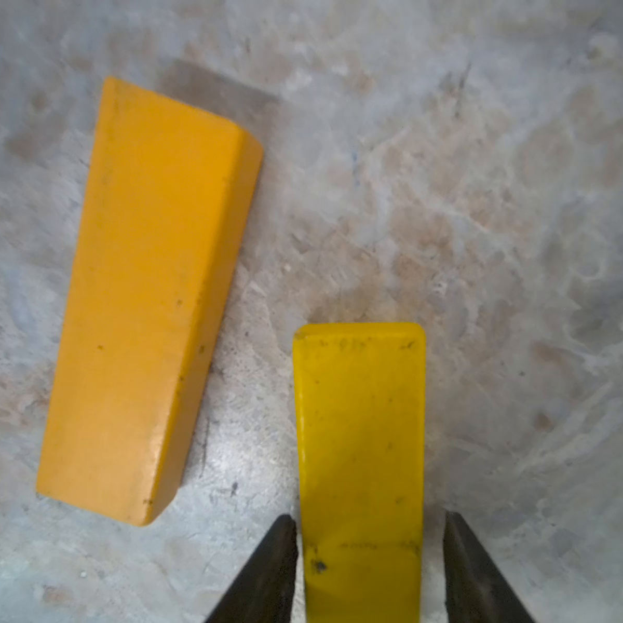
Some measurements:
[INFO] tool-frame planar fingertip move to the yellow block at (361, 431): 0.1 centimeters to the left and 3.3 centimeters up
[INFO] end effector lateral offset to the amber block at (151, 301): 4.9 centimeters to the left
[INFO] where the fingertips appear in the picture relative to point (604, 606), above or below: above
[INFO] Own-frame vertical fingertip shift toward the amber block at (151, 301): up
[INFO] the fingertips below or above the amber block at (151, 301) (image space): below
